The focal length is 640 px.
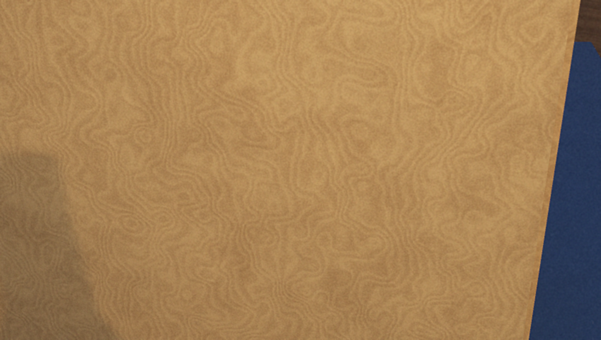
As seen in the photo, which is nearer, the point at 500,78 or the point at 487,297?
the point at 500,78

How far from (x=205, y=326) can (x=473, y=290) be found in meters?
0.131

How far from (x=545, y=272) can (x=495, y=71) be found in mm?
514

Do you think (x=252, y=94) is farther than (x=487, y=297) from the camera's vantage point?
No

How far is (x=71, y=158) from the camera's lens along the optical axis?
28.5cm

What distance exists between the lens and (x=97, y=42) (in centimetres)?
25.6

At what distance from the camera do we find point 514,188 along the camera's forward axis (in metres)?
0.249

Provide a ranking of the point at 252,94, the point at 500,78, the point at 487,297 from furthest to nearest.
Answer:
the point at 487,297, the point at 252,94, the point at 500,78

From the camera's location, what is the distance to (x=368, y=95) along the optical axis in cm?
24.4

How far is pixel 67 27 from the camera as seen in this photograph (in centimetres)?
25.6

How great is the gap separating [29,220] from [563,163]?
30.96 inches

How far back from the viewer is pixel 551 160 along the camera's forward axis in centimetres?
24.7

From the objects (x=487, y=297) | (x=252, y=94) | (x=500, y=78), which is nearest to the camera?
(x=500, y=78)

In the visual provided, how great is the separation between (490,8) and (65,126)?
0.598 feet

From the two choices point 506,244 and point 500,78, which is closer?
point 500,78

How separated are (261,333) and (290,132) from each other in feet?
0.359

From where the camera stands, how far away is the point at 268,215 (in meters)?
0.278

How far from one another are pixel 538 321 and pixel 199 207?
1.478 ft

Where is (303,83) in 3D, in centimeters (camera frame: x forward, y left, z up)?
(24.7, -0.1, 3.3)

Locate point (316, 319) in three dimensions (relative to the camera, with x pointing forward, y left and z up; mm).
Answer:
(299, -8, -71)

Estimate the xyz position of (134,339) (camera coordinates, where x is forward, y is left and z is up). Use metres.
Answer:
(0.330, 0.086, -0.088)

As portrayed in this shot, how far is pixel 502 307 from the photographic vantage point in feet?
0.905

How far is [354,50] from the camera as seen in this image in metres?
0.237
